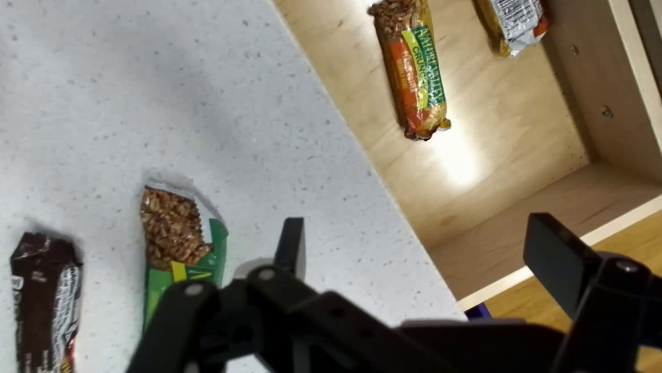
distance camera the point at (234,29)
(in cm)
approx. 21.2 cm
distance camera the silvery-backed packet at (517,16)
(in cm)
approx. 33.5 cm
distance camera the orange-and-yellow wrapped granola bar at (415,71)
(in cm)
approx. 34.5 cm
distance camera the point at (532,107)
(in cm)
approx. 38.4 cm
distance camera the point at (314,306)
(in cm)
approx. 9.2 cm
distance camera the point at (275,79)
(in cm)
approx. 22.0 cm
